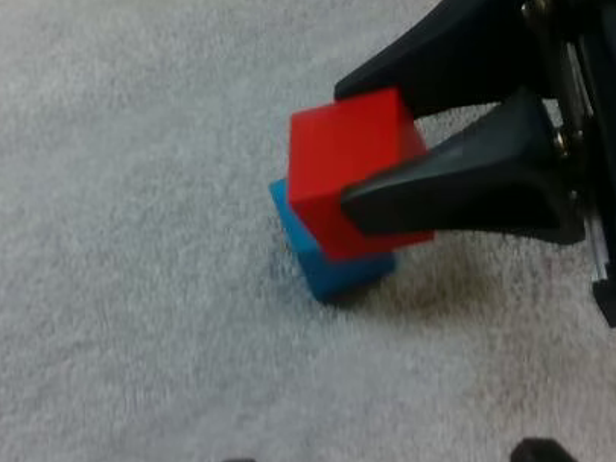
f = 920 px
Q1. Are the camera and the red cube at 349,164 less than 75 cm apart?
A1. Yep.

Q2. How far is the blue cube at 338,274 from me, looking through this camera in cm?
A2. 37.4 cm.

Q3. Estimate the distance from the camera to the point at 139,129. Give it in cm.
A3. 45.7 cm.

Q4. How far is the point at 446,61 from me, looking through this camera in cm?
A4. 31.8 cm.

Q5. Say how far the blue cube at 338,274 is from the point at 186,347. Give it in cm.
A5. 7.2 cm.

Q6. Tell me which of the point at 186,347 and the point at 394,22 is more distant from the lens.
A6. The point at 394,22.

